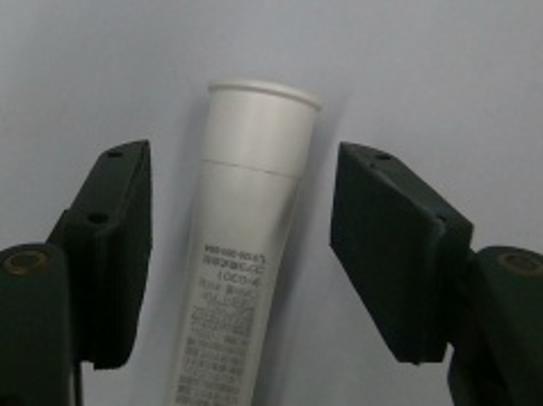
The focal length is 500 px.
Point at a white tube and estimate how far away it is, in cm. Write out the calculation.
Pixel: (240, 281)
Opposite edges: (189, 262), (277, 276)
Size in the image = sqrt((277 - 189)^2 + (276 - 262)^2) = 89 px
Real size: about 2.0 cm
Distance from the camera = focal length * real size / size in the image = 500 * 2.0 / 89 = 11.2 cm
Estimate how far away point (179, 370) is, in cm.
10.8
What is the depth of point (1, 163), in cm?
13.6
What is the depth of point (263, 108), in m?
0.107
